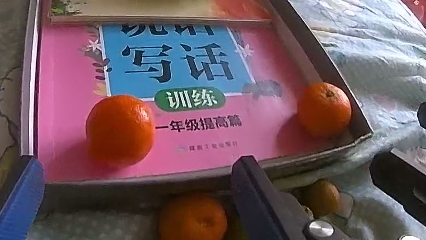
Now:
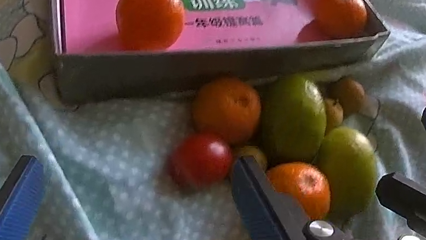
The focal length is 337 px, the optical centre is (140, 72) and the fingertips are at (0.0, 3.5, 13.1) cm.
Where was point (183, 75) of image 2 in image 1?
[150, 195]
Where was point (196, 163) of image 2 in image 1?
out of view
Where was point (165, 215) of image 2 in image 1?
out of view
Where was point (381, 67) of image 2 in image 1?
[360, 164]
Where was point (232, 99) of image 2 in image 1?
[197, 221]
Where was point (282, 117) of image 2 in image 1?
[246, 235]
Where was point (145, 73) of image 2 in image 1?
[110, 195]
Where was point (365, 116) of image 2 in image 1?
[339, 216]
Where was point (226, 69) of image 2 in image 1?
[195, 187]
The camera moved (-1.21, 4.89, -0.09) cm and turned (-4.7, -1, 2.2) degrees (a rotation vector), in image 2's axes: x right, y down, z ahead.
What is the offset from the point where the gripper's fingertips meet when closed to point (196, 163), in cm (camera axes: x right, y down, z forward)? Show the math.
Match in image 1: out of view, so can't triangulate
Depth by eye ~ 15.3 cm
Right of the camera ~ 2.7 cm
Down from the camera ~ 4.3 cm
From the fingertips = (right, down, depth) - fingertips = (2.7, 4.3, 15.3) - (0.0, 3.5, 13.1) = (2.7, 0.8, 2.2) cm
Between the fingers? no
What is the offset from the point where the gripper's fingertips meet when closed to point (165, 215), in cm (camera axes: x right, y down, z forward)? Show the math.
Match in image 1: out of view, so can't triangulate
Depth by eye ~ 14.7 cm
Right of the camera ~ 1.2 cm
Down from the camera ~ 6.6 cm
From the fingertips = (right, down, depth) - fingertips = (1.2, 6.6, 14.7) - (0.0, 3.5, 13.1) = (1.2, 3.1, 1.6) cm
Between the fingers? no
